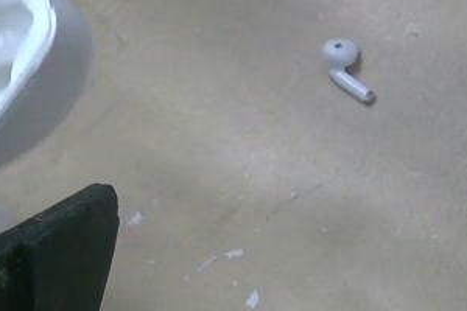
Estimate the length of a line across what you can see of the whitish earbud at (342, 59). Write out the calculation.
Real size ~ 2.8 cm
Endpoints: (336, 39), (355, 96)
Size in the image = sqrt((355 - 336)**2 + (96 - 39)**2) = 60 px
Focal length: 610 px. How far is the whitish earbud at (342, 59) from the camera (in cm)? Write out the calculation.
Distance from the camera = focal length * real size / size in the image = 610 * 2.8 / 60 = 28.5 cm
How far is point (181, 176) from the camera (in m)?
0.292
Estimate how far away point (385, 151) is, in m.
0.265
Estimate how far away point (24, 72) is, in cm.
11.4
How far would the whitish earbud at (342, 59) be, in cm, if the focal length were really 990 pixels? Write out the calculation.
Distance from the camera = focal length * real size / size in the image = 990 * 2.8 / 60 = 46.2 cm
